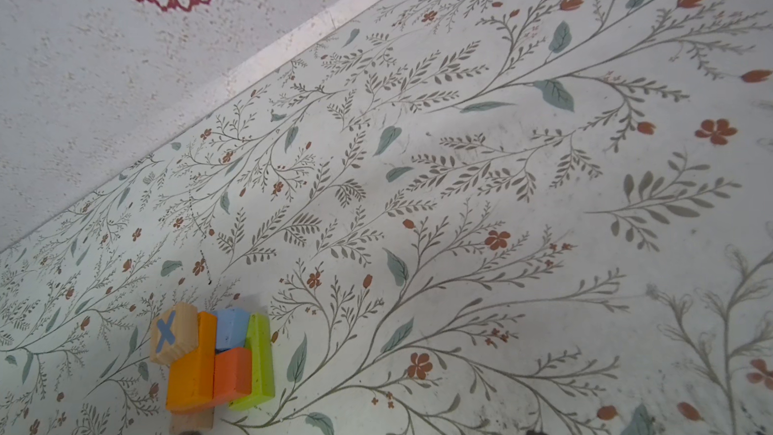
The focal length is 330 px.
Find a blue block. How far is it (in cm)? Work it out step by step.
Pixel: (234, 318)
Edges: (230, 308), (234, 347)
Apparent size = sqrt((234 - 230)**2 + (347 - 308)**2) = 39 px
Physical size ~ 2.7 cm
Distance from the camera = focal length * physical size / apparent size = 330 * 2.7 / 39 = 22.8 cm
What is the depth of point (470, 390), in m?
0.188
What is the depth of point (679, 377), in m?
0.154
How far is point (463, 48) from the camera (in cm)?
29.8
